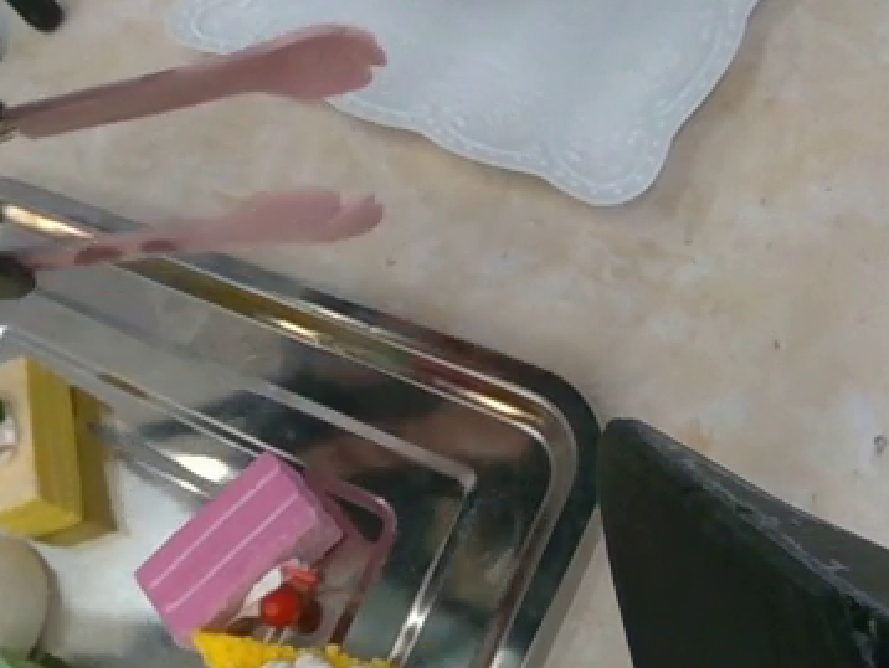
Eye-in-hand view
Which way does the steel tray seen at (239, 366) travel if it's shoved outward, away from the photo's middle, right or left?
Answer:
left
If the robot pushed the pink pastry seen at (266, 525) sideways toward the white round pastry seen at (3, 607), would it push to the left or right, as seen by the camera?
Answer:
left
After a top-bottom mirror of this image, would the white round pastry seen at (3, 607) sit in the left or right half?
Answer:
left
Would swinging the camera left bring the pink pastry seen at (266, 525) closer to the middle of the image?
Answer:
yes
